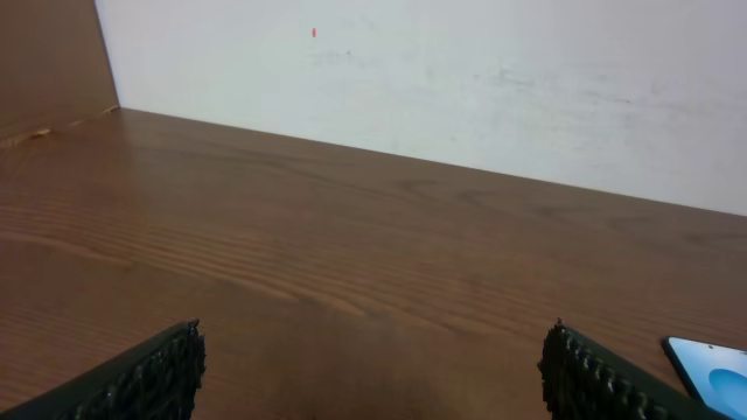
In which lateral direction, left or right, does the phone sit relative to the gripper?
right
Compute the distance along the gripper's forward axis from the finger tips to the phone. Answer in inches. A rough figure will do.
6 inches
